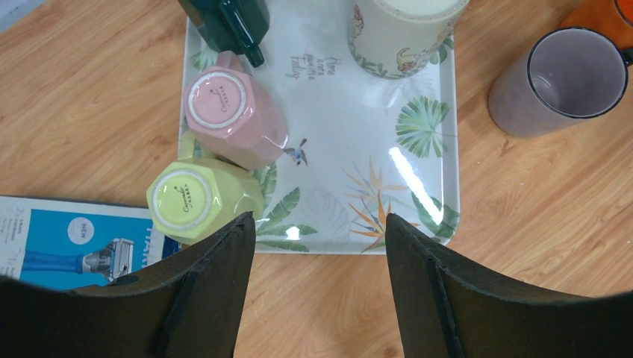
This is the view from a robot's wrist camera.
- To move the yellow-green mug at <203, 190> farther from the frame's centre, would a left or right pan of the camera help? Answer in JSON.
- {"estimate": "right"}
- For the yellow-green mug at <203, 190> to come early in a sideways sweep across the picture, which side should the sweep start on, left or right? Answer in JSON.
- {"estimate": "left"}
